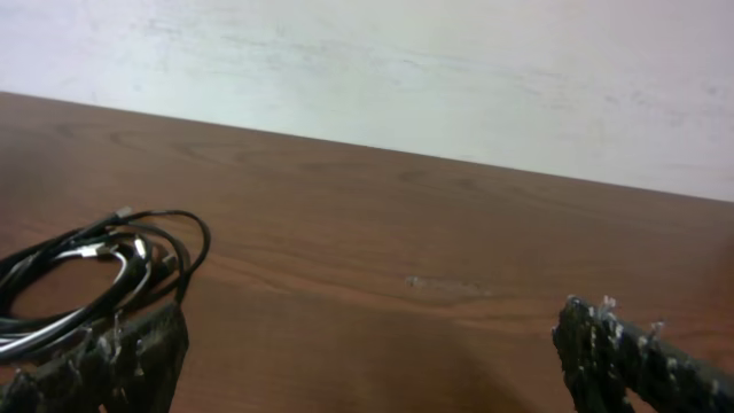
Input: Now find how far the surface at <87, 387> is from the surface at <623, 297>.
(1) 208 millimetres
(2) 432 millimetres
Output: 2
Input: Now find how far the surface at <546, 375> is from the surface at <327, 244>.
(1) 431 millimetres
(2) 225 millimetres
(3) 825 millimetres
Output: 2
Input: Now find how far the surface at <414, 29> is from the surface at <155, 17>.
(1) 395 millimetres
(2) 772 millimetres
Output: 1
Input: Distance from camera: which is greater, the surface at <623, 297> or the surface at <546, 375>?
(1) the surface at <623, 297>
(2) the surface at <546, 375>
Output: 1
